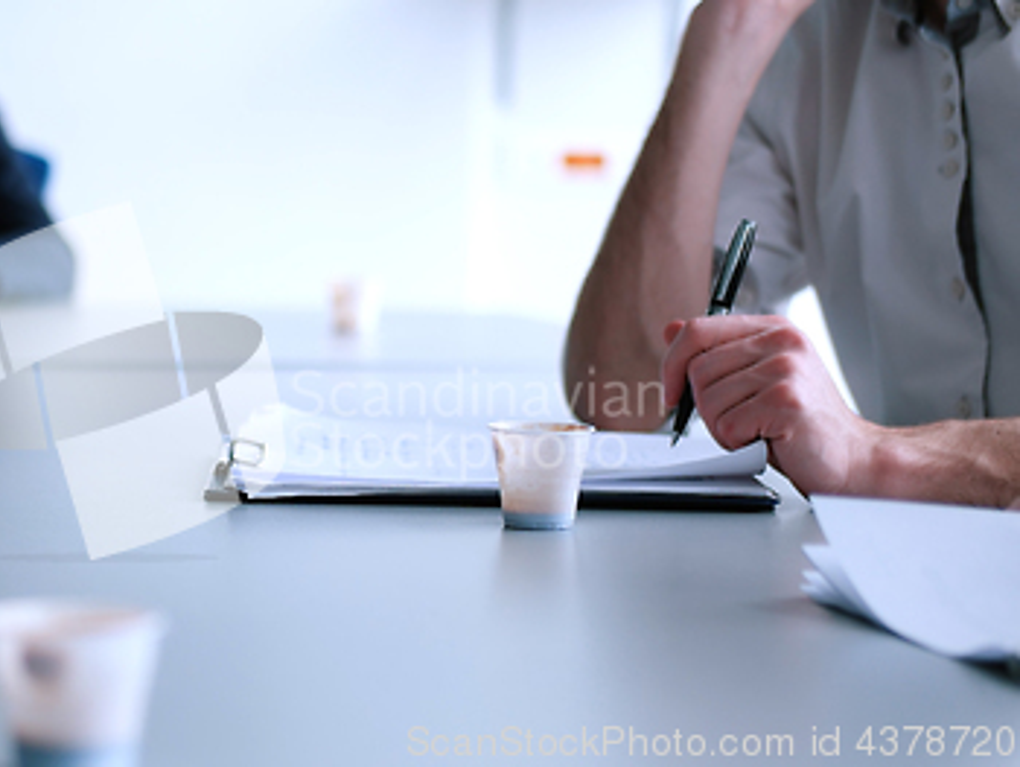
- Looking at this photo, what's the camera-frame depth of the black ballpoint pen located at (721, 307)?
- roughly 955 mm
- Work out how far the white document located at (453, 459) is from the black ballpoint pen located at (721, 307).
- roughly 190 mm
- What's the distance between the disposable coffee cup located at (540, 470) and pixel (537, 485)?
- roughly 8 mm
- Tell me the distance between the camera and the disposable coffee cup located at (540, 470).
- roughly 781 mm
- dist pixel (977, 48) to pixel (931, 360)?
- roughly 219 mm
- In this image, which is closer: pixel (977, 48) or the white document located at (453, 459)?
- the white document located at (453, 459)
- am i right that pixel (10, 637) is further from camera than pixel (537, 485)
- no
